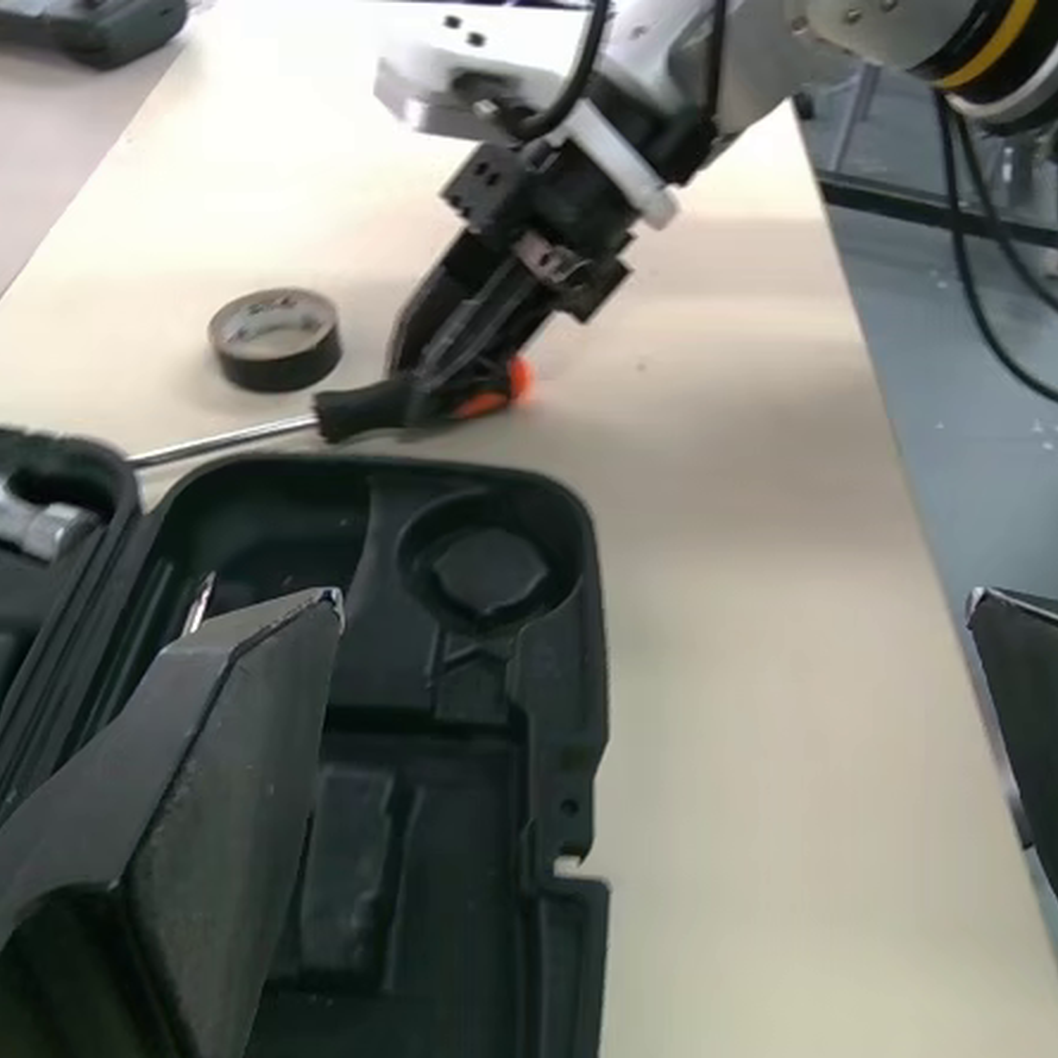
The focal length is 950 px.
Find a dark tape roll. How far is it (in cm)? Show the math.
Location: (274, 338)
Endpoints: (210, 339), (338, 339)
Size in the image = 338 − 210 = 128 px
True size ≈ 4.9 cm
Depth = focal length × true size / size in the image = 950 × 4.9 / 128 = 36.4 cm
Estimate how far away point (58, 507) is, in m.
0.286
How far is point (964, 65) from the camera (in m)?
0.312
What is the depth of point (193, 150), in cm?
49.5
